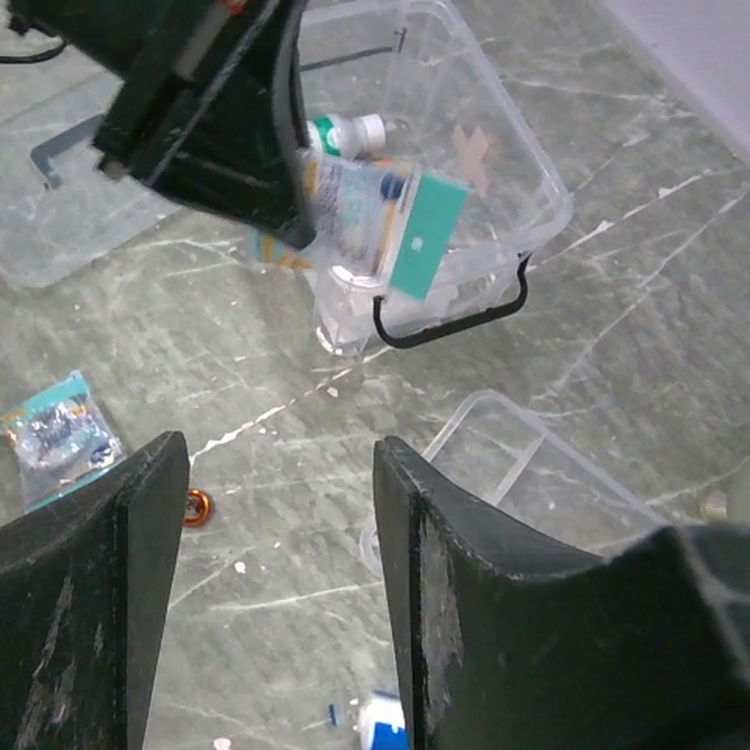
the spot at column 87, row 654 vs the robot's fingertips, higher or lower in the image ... lower
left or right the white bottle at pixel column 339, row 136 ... right
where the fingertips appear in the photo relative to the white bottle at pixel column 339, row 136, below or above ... below
